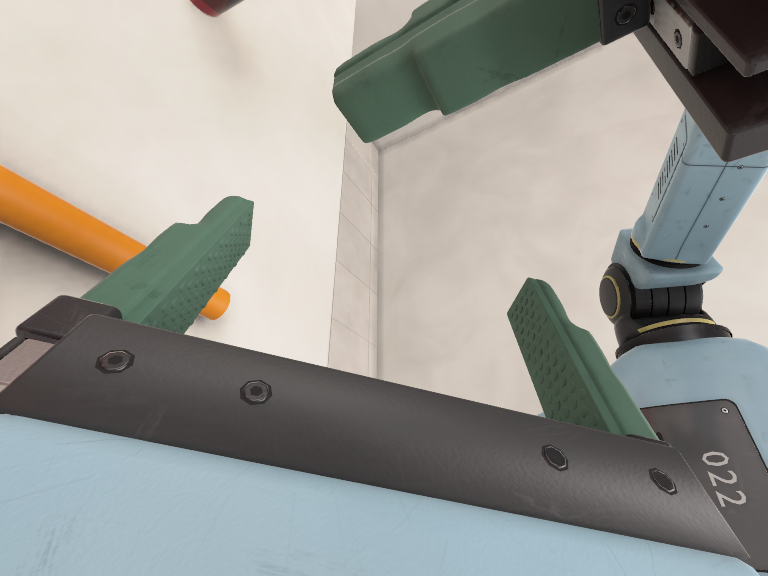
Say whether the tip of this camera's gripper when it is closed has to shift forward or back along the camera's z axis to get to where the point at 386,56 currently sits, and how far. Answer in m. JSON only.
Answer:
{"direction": "back", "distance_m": 0.041}

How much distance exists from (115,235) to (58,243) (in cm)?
2.1

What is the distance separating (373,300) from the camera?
82.86 inches

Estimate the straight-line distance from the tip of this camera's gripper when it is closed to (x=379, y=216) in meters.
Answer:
2.360

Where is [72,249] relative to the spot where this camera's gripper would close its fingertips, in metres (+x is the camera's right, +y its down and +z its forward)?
(-0.140, -0.006, 0.014)

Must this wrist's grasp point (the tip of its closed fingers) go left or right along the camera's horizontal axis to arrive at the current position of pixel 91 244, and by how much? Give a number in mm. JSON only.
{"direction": "left", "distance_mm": 133}

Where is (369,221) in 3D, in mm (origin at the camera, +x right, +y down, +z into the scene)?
(-90, -412, 2338)

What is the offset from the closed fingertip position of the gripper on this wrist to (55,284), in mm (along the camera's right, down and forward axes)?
(-149, 9, 17)

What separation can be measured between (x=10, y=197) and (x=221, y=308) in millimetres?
102

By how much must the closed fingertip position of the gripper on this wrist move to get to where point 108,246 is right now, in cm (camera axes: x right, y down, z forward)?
(-12.9, -0.8, 2.1)

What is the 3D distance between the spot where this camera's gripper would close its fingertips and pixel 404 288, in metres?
1.937

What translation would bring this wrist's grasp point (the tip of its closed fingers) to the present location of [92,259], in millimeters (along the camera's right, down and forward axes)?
(-136, -2, 20)

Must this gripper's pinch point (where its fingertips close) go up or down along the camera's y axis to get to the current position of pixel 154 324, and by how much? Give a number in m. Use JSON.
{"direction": "down", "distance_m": 0.019}

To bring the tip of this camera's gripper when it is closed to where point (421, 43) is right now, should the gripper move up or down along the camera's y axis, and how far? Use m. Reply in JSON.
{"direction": "up", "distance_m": 0.056}

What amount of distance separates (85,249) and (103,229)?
12 mm

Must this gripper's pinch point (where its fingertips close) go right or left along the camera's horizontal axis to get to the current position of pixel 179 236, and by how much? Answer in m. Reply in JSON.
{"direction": "left", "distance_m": 0.061}

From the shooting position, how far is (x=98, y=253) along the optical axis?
0.172 meters

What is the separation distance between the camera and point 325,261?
368mm

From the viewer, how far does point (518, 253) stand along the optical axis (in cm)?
182.8

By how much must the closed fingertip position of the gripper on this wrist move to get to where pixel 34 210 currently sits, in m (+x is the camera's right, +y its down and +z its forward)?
(-0.143, -0.020, -0.001)
